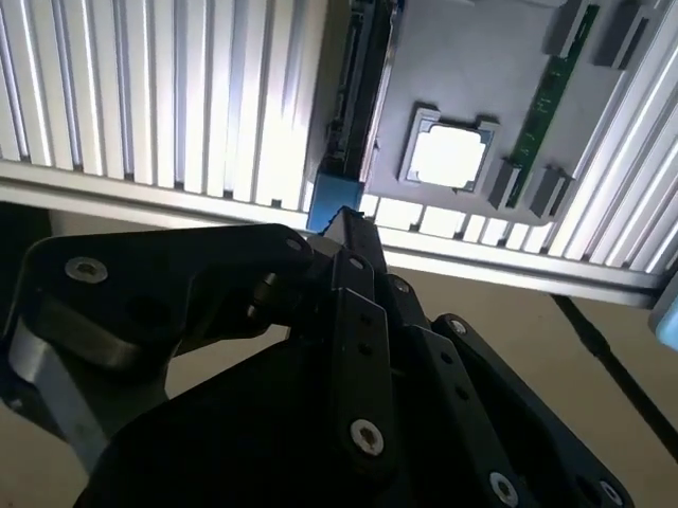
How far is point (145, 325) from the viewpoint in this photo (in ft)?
0.219

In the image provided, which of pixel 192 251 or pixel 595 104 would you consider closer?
pixel 192 251

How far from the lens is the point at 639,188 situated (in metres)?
0.341

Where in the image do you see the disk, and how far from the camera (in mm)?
[352,95], 162 mm

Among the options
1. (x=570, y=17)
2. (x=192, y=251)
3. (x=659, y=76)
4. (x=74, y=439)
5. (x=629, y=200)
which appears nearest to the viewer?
(x=74, y=439)

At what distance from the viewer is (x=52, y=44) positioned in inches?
11.39

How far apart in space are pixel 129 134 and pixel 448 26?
0.247m

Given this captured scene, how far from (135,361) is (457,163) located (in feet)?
0.938

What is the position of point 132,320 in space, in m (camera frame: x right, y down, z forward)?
(-0.033, 0.010, 0.066)

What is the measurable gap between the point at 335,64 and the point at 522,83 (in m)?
0.133

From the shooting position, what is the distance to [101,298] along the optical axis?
2.63 inches

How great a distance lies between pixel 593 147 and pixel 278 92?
248mm

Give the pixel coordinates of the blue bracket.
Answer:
[334,202]

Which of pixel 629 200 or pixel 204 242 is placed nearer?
pixel 204 242

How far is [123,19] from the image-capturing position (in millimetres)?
283

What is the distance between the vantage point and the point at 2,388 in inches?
2.79

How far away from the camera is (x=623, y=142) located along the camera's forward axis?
1.057 ft

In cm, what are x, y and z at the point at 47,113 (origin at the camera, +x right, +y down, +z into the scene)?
(-22.2, -11.0, 31.5)

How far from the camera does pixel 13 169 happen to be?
33.4 centimetres

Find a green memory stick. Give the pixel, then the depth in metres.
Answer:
(551, 86), 0.283 metres
